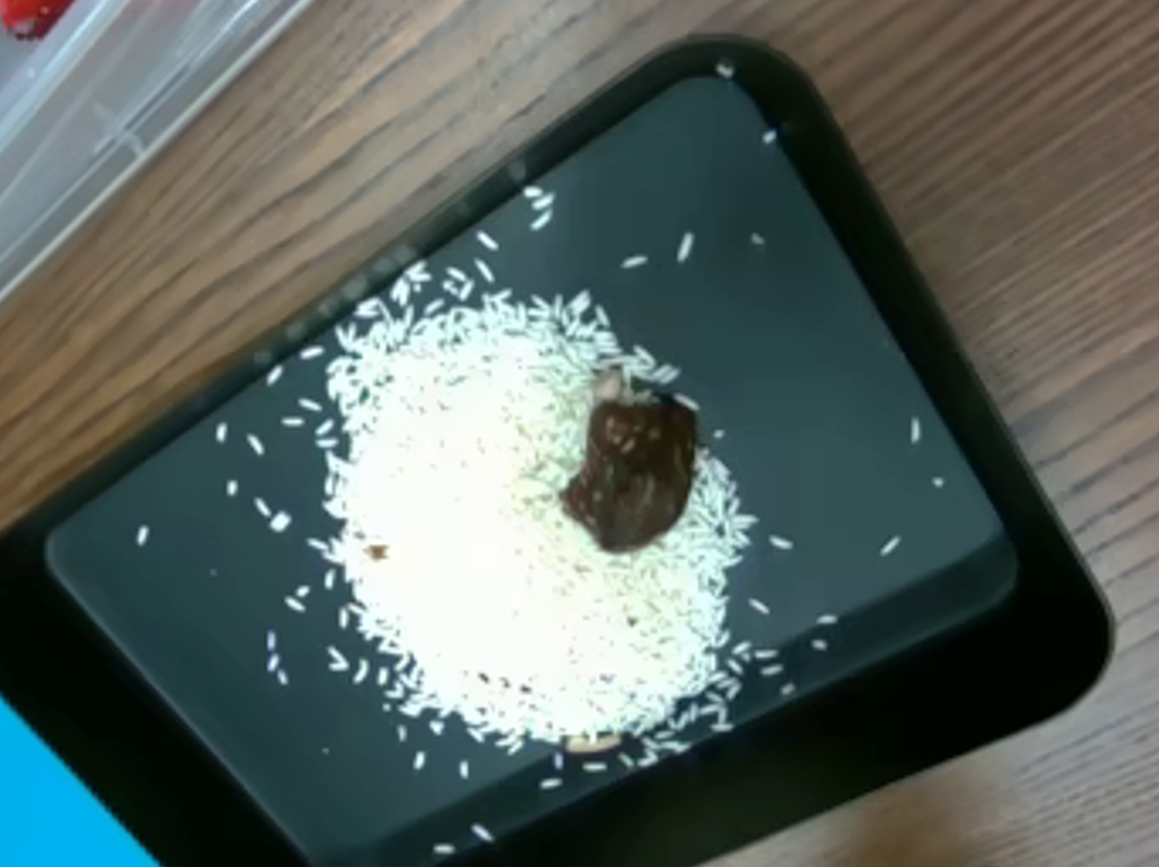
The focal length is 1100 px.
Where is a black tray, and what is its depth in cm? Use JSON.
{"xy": [323, 844], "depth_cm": 38.3}
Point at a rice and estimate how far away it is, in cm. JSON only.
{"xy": [550, 635], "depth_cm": 32.9}
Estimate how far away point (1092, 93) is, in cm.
24.9
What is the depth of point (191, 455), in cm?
32.5
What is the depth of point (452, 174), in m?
0.281
